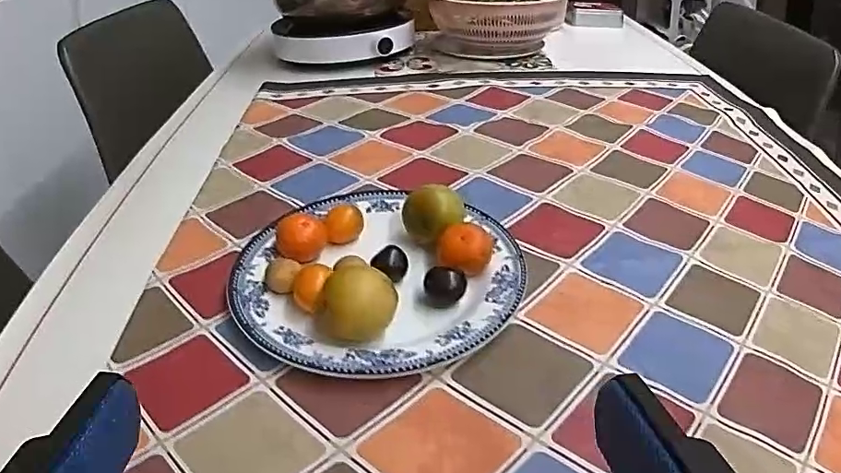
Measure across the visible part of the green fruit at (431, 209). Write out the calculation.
Physical span ≈ 4.7 cm
Opposite edges: (406, 228), (456, 192)
Span in the image = √((456 − 406)² + (228 − 192)²) = 62 px
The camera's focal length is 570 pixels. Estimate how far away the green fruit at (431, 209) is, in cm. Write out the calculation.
Distance = focal length × physical span / span in the image = 570 × 4.7 / 62 = 43.2 cm
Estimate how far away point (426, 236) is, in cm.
43.0
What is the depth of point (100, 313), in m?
0.407
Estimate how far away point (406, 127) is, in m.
0.666
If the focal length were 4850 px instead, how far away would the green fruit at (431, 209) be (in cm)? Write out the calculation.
Distance = focal length × physical span / span in the image = 4850 × 4.7 / 62 = 367.7 cm
